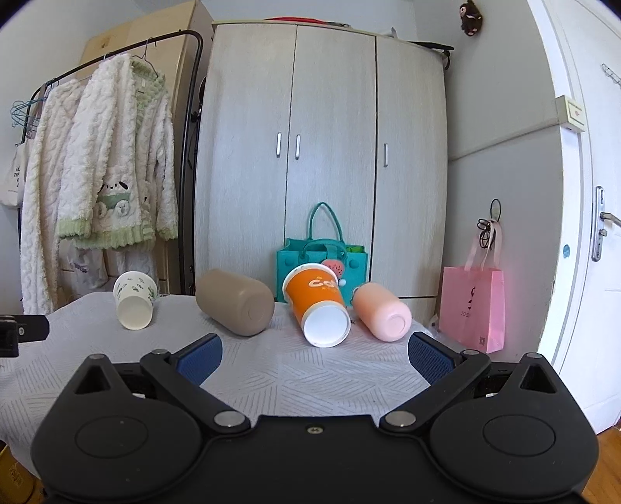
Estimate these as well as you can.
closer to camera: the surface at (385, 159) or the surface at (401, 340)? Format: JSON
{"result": "surface at (401, 340)"}
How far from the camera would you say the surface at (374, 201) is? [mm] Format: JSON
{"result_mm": 1097}
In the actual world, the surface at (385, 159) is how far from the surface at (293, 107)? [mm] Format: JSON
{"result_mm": 414}
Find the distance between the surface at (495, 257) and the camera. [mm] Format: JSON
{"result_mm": 803}
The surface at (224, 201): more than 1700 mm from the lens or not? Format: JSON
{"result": false}
